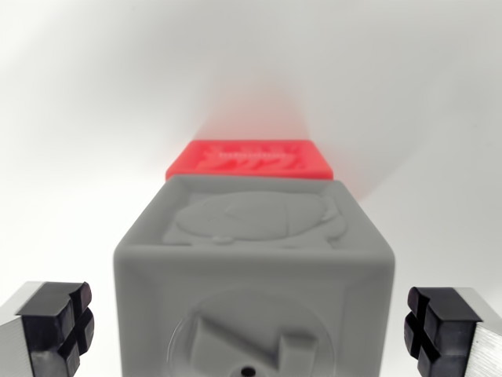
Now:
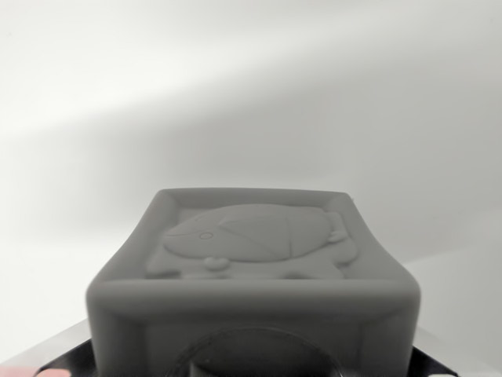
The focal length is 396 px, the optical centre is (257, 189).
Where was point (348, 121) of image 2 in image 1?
out of view
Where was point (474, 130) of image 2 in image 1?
out of view
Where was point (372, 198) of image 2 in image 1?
out of view
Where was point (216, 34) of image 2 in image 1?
[427, 245]
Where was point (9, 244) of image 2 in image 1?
out of view
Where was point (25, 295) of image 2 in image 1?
out of view
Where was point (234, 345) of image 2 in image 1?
moved
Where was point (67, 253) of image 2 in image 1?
out of view
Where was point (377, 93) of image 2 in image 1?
out of view
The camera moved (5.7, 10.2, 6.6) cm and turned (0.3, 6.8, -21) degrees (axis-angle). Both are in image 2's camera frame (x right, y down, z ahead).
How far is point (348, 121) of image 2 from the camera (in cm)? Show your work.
In image 1: out of view, so can't triangulate
Depth: about 14.0 cm
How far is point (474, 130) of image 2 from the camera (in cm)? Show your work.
In image 1: out of view, so can't triangulate
Depth: about 14.1 cm
